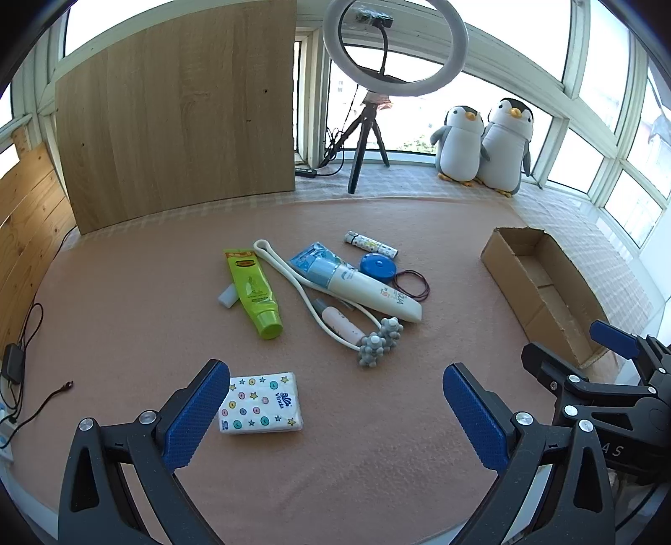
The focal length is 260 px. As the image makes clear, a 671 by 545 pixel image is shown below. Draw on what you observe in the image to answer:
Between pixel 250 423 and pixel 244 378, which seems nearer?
pixel 250 423

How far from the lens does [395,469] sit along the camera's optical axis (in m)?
0.193

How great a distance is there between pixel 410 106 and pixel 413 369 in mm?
631

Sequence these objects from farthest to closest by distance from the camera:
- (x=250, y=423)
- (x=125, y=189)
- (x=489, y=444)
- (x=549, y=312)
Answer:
(x=125, y=189) → (x=549, y=312) → (x=250, y=423) → (x=489, y=444)

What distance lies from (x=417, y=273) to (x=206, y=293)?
290 millimetres

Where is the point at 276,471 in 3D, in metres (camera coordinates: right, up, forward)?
(-0.055, -0.169, 0.186)

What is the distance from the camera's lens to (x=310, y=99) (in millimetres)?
439

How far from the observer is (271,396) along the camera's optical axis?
0.688 ft

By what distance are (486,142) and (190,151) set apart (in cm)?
72.1

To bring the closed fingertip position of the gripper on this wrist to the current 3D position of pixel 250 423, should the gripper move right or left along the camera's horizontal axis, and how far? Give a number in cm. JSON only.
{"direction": "left", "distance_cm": 7.4}

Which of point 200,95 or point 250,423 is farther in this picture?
point 200,95

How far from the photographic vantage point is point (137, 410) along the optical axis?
7.77 inches

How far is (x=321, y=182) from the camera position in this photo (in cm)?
51.5

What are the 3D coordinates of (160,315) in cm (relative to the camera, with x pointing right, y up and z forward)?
(-23.2, -3.9, 28.1)

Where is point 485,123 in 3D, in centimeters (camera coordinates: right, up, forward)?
(42.9, 47.1, 54.4)

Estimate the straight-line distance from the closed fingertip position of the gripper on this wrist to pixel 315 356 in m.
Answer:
0.145

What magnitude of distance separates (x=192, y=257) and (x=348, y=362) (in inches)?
11.02

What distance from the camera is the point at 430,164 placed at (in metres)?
0.638

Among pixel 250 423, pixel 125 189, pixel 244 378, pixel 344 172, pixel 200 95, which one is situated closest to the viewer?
pixel 250 423

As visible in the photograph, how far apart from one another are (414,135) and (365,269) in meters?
0.504

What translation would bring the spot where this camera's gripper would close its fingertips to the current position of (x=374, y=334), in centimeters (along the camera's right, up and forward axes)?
(3.7, -1.3, 11.8)

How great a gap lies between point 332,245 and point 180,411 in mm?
335

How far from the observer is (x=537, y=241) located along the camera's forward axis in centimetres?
39.3

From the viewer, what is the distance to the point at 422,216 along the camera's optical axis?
18.10 inches

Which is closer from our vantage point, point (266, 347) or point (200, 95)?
point (266, 347)

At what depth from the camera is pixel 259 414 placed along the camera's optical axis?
7.77 inches

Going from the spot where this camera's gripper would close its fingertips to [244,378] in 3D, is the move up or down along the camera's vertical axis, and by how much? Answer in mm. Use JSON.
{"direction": "down", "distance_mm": 51}
